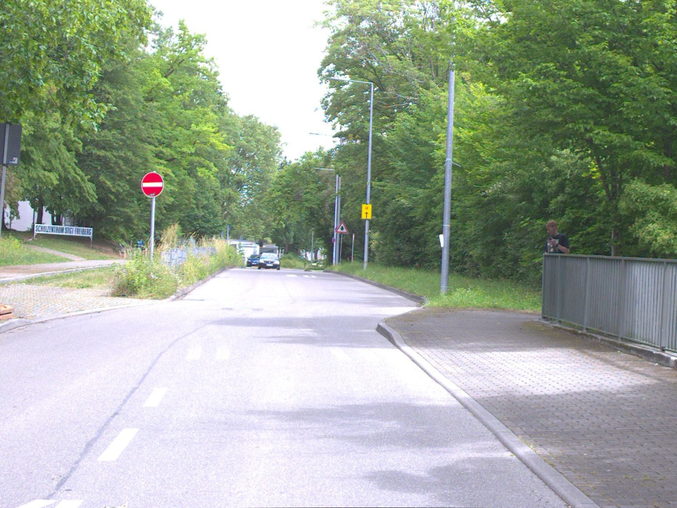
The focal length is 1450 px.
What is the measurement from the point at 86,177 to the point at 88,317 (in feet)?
178

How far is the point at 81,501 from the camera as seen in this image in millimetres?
8348

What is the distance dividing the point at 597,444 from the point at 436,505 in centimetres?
270

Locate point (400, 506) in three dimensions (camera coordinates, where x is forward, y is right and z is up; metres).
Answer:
(8.21, 0.35, -1.42)

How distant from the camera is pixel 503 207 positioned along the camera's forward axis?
1599 inches

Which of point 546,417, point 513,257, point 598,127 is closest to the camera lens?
point 546,417

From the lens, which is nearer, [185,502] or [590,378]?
[185,502]

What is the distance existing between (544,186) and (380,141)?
35.0m

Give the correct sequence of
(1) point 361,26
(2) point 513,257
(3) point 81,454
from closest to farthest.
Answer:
1. (3) point 81,454
2. (2) point 513,257
3. (1) point 361,26

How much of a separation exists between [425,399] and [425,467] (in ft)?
12.5

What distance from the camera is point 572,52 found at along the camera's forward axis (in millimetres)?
22143

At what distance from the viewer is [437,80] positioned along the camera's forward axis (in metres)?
60.2

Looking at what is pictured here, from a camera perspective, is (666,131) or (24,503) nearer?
(24,503)

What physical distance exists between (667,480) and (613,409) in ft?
11.2

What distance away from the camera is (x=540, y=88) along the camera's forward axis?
19.5 m

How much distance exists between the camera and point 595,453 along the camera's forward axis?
33.6ft

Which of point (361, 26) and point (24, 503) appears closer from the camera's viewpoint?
point (24, 503)

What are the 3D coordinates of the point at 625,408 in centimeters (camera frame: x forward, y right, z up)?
(1253, 248, -133)

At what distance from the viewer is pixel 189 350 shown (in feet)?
61.3

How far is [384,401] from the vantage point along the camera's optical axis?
1327cm

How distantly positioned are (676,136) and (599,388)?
6.83 metres

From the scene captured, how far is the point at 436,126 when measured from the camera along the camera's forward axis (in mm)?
54537

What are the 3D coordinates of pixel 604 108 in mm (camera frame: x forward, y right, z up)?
(20263, 3732, 2023)
